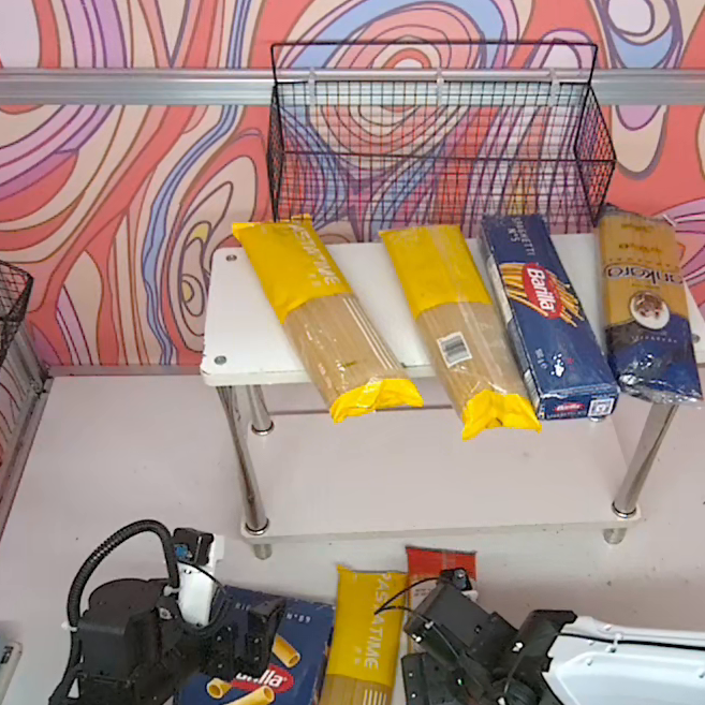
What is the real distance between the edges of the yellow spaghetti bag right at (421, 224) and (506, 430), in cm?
27.0
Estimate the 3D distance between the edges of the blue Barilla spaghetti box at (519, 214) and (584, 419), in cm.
26.4
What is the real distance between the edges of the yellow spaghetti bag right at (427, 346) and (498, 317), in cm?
8.0
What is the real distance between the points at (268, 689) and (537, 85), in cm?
73.8
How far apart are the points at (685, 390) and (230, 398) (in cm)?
42.9
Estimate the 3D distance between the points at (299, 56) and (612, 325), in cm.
48.9
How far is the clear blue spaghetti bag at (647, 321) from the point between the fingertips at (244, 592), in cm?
49.7
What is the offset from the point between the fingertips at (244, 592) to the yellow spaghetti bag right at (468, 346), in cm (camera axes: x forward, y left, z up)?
-12.1, -22.7, 25.0
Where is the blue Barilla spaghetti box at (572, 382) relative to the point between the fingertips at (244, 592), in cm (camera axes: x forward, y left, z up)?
-15.2, -31.5, 21.4
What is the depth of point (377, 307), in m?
0.809
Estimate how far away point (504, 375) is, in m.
0.704
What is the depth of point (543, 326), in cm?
74.7
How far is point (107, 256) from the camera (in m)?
1.124
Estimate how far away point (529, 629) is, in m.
0.674
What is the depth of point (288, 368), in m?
0.752
